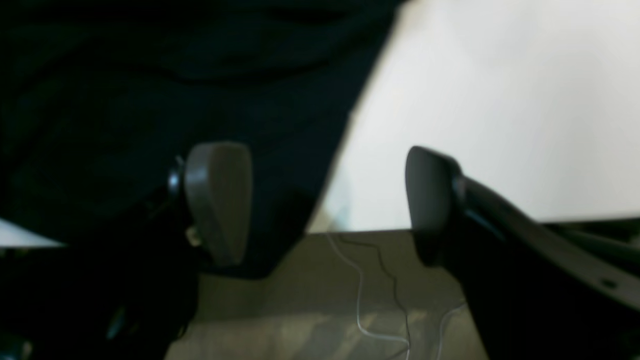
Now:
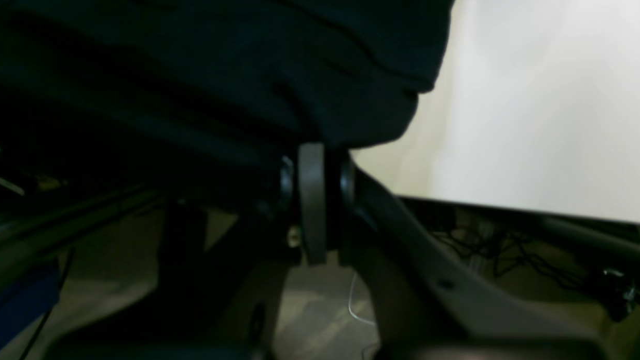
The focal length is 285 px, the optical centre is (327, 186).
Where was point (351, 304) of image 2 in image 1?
[359, 319]
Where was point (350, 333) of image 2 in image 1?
[363, 350]
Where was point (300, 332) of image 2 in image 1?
[312, 358]
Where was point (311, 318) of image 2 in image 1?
[321, 341]
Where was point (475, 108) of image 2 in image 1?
[459, 111]
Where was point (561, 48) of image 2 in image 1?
[540, 32]
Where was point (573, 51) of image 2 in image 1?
[553, 33]
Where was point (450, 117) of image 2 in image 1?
[433, 125]
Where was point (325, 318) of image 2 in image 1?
[334, 338]
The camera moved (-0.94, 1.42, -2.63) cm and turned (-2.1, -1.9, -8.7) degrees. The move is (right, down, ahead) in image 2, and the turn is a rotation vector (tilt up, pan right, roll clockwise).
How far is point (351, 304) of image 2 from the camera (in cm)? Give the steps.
Match in image 1: (359, 319)
Lens distortion: small
Without the rotation = (359, 319) rotated by (2.1, 1.9, 8.7) degrees = (348, 311)
Disparity in y = 311 - 304 = 7 px, too small to triangulate
Estimated depth ≈ 103.2 cm
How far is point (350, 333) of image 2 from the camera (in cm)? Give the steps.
Match in image 1: (363, 350)
Lens distortion: small
Without the rotation = (363, 350) rotated by (2.1, 1.9, 8.7) degrees = (348, 341)
Disparity in y = 341 - 333 = 8 px, too small to triangulate
Estimated depth ≈ 105.8 cm
